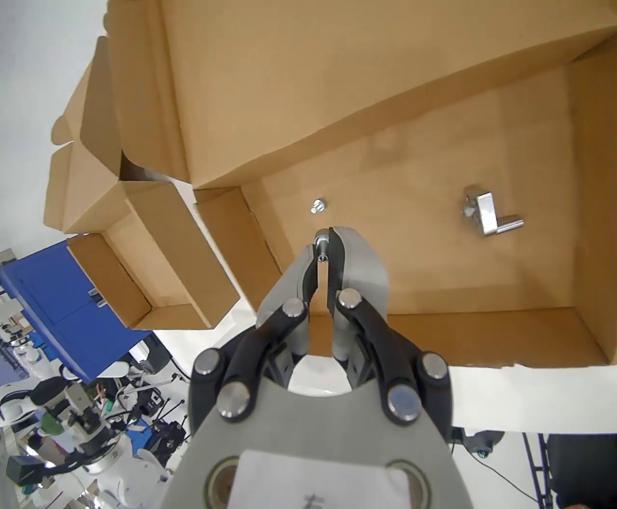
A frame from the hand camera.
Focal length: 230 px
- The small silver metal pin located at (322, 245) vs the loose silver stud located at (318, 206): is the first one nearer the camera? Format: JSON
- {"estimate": true}
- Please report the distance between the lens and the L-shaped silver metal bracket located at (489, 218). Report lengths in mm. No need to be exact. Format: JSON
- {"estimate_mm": 175}
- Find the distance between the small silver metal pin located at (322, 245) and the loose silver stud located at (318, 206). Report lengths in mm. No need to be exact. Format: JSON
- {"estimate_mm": 113}
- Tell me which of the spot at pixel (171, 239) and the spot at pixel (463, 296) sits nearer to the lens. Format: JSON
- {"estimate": "spot at pixel (463, 296)"}
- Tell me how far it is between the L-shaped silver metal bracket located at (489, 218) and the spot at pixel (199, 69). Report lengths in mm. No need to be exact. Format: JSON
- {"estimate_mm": 270}
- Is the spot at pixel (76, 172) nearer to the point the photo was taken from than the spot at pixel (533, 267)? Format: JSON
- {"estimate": false}
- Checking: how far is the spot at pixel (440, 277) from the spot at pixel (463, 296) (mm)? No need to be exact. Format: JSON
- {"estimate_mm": 31}
